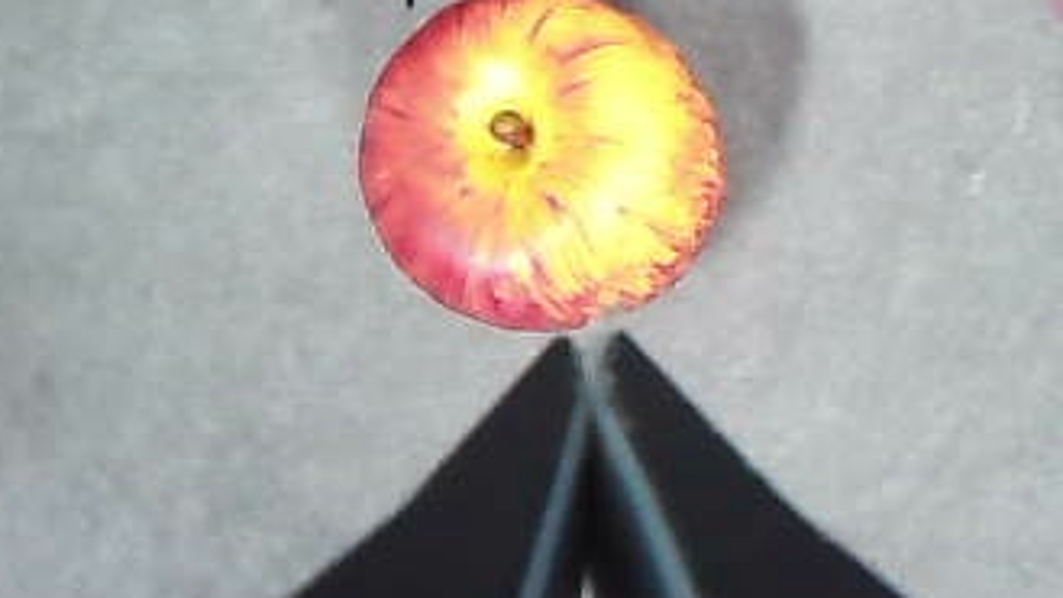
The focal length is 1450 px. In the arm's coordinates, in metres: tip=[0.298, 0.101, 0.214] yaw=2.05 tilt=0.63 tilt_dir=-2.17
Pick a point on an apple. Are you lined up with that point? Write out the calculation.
Apple: at (541, 156)
Spot straight below the gripper: (883, 363)
Error right in the picture ~ -0.059 m
Error up in the picture ~ 0.041 m
Picture right, in the arm's axes = (cos(yaw), sin(yaw)) = (cos(2.05), sin(2.05)) = (-0.461, 0.887)
Picture up, in the arm's axes = (-sin(yaw), cos(yaw)) = (-0.887, -0.461)
Move = error right * picture right + error up * picture up = -0.059 * (-0.461, 0.887) + 0.041 * (-0.887, -0.461) = (-0.009, -0.071) m
Goal = tip + move = (0.298, 0.101) + (-0.009, -0.071) = (0.289, 0.030) m
Length of the move = sqrt((-0.009)**2 + (-0.071)**2) = 0.072 m
Lined up (within 0.02 m)? 0.072 >= 0.02, so no
